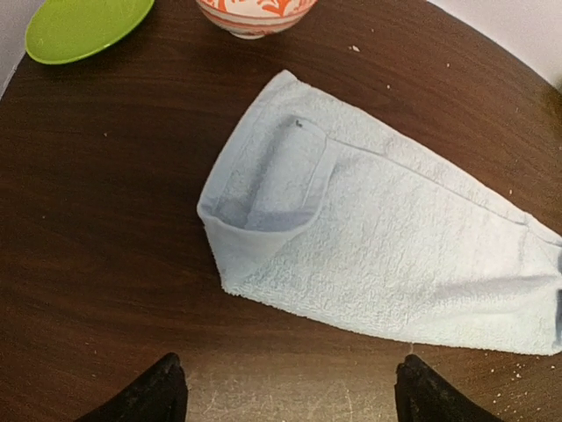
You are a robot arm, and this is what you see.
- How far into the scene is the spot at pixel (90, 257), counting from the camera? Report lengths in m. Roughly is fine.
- 0.19 metres.
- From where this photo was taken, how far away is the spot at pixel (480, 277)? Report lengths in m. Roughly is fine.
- 0.25 metres.
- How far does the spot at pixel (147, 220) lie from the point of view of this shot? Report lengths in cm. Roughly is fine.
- 20 centimetres.
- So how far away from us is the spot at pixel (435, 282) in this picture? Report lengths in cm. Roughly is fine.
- 23 centimetres.
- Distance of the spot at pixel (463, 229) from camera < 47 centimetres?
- Yes.
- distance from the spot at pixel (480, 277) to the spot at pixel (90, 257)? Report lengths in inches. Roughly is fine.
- 14 inches.
